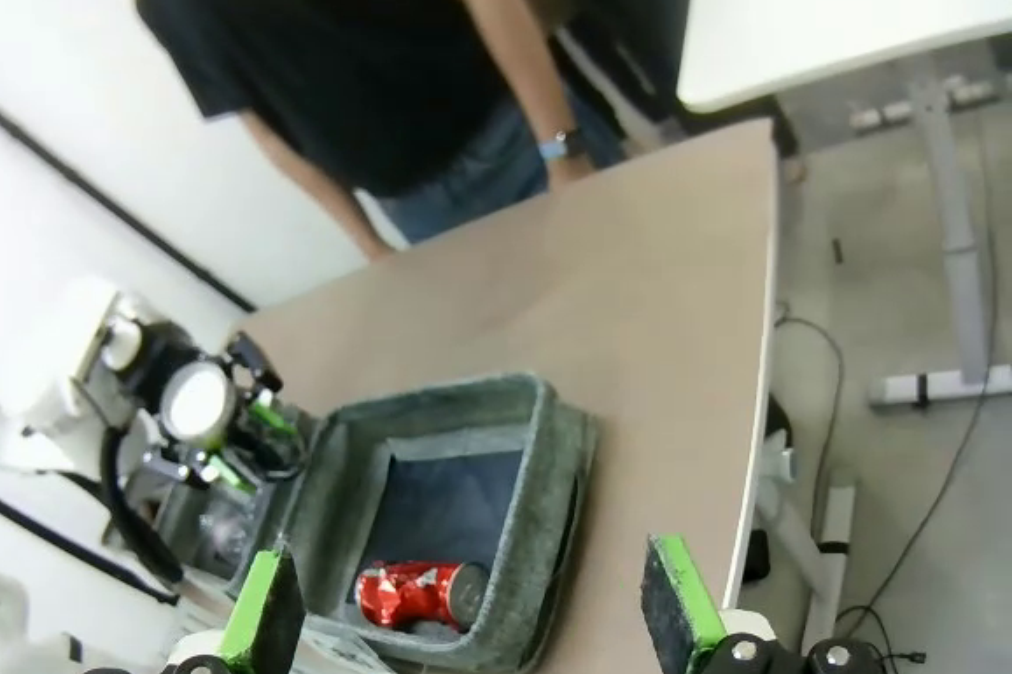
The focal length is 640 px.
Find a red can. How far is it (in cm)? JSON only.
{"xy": [419, 592], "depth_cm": 47.6}
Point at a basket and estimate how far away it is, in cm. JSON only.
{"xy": [548, 470], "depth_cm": 45.2}
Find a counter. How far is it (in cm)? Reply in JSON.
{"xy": [627, 294], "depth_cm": 58.0}
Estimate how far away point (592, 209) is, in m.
0.69
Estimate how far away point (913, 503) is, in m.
1.01
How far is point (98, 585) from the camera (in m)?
1.42
